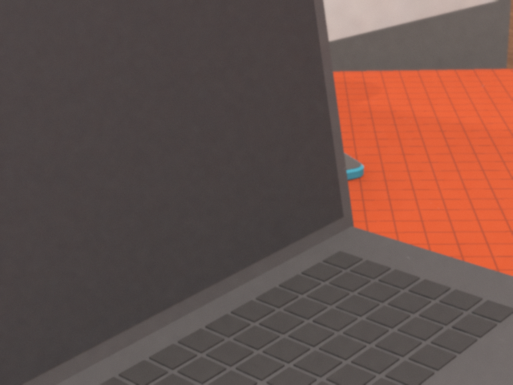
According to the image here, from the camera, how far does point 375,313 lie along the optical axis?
51.8cm

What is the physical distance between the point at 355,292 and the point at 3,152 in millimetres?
203

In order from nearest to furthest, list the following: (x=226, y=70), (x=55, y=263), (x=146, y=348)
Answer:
(x=55, y=263)
(x=146, y=348)
(x=226, y=70)

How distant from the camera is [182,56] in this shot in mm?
508

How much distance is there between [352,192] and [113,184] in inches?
10.18

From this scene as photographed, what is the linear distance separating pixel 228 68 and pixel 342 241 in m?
0.132

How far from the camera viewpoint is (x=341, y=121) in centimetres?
84.7

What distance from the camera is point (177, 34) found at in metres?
0.505

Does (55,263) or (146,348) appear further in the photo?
(146,348)

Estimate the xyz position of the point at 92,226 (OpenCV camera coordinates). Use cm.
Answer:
(-7.6, 1.6, 47.4)

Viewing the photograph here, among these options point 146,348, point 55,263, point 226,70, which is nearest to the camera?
point 55,263

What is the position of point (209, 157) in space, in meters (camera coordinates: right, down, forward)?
(-0.024, -0.018, 0.527)

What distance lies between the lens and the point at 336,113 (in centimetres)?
60.2

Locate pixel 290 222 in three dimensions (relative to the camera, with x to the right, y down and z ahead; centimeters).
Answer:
(1.9, 1.7, 57.8)

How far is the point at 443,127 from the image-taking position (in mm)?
825

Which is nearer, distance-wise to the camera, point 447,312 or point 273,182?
point 447,312

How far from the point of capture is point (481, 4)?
4849 millimetres

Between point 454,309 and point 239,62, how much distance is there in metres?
0.168

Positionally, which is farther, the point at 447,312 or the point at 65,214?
the point at 447,312

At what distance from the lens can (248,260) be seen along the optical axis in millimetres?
554

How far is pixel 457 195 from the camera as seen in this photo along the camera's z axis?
2.275 ft

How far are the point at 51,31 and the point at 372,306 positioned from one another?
210 millimetres

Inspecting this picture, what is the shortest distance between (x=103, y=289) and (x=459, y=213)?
27.5 centimetres
